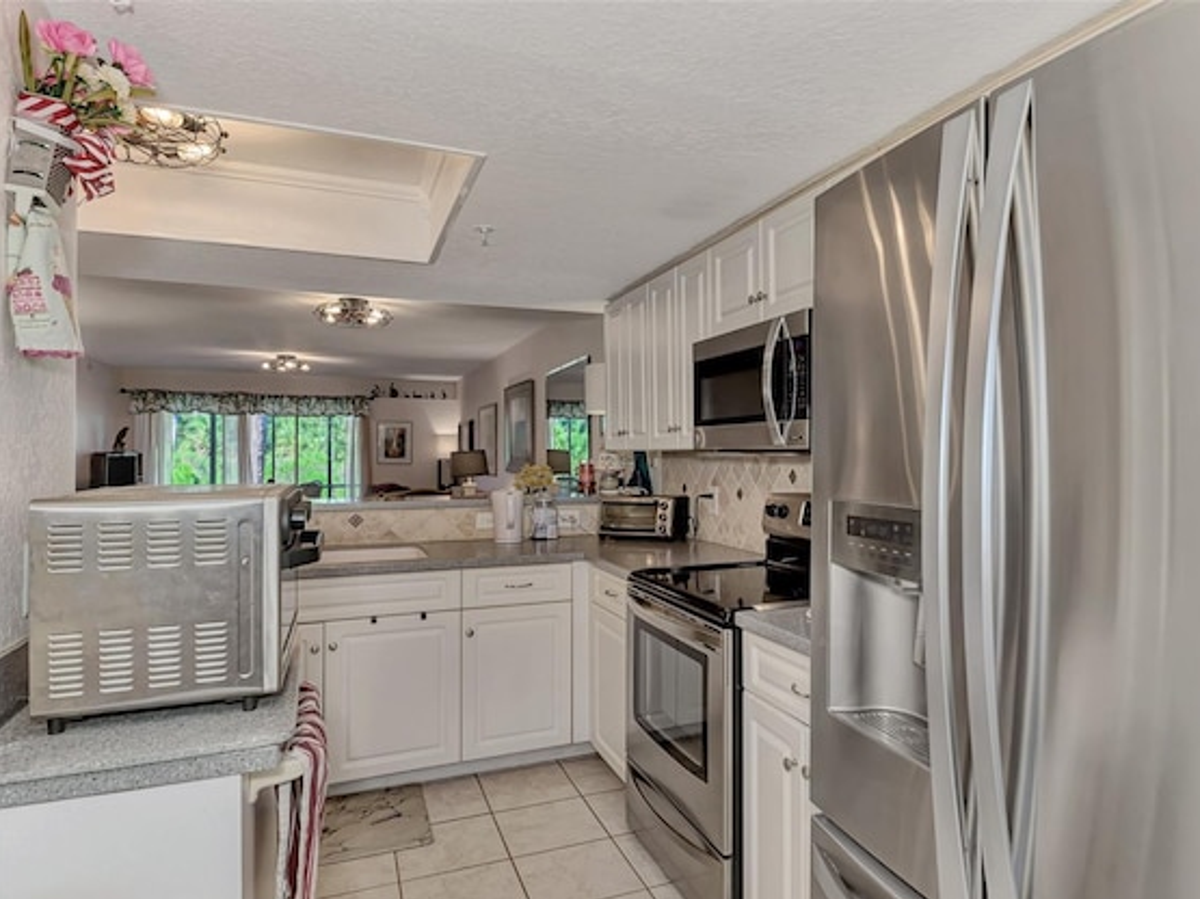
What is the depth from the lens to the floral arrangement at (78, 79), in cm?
132.5
